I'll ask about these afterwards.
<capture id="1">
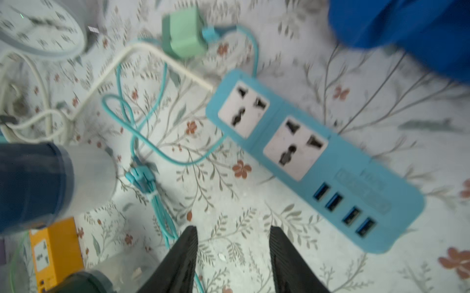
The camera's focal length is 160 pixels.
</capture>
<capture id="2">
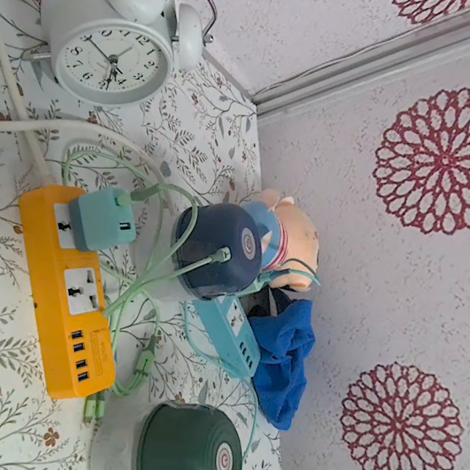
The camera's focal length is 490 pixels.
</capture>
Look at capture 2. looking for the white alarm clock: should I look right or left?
left

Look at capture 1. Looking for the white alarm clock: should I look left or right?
left

